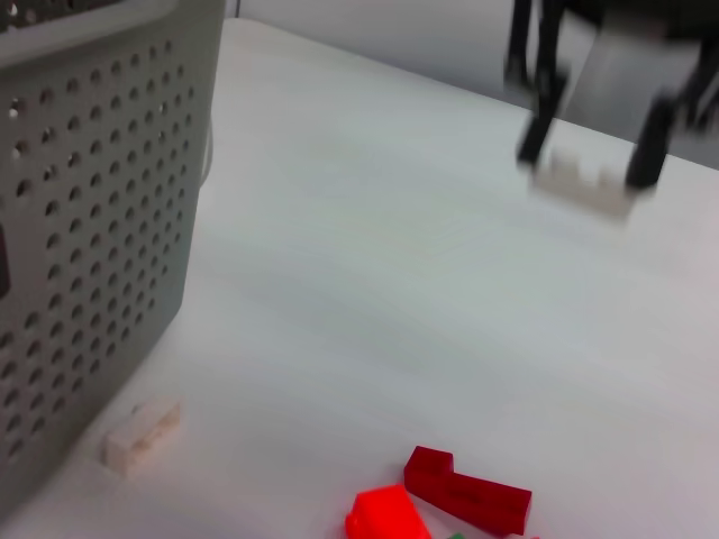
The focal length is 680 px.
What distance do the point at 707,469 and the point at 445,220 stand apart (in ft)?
0.749

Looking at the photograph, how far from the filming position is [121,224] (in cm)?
22.5

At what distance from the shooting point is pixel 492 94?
78.3 centimetres

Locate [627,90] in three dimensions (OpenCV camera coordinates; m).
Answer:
(0.313, -0.210, 0.786)

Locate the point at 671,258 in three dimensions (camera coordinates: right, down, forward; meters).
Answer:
(0.237, -0.012, 0.512)

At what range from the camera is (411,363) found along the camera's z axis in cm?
34.2

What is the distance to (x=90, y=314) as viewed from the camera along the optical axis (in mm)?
224

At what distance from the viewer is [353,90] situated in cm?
67.7

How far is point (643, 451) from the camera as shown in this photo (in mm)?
326

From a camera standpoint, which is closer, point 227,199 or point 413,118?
point 227,199

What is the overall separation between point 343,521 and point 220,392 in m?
0.079

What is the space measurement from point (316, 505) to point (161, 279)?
0.108 meters

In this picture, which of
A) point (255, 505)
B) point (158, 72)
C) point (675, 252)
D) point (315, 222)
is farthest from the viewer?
point (675, 252)

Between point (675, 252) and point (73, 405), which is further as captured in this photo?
point (675, 252)

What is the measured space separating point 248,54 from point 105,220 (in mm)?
526

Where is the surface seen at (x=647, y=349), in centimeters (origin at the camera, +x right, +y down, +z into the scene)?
(17.2, 4.4, 40.1)

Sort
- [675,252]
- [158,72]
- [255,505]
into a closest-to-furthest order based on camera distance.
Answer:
[158,72], [255,505], [675,252]

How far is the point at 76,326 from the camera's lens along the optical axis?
217 mm

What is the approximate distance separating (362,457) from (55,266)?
148mm

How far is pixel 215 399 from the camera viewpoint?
0.959ft

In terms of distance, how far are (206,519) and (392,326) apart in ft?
0.503

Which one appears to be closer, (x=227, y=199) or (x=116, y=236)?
(x=116, y=236)

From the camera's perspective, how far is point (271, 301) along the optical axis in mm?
359
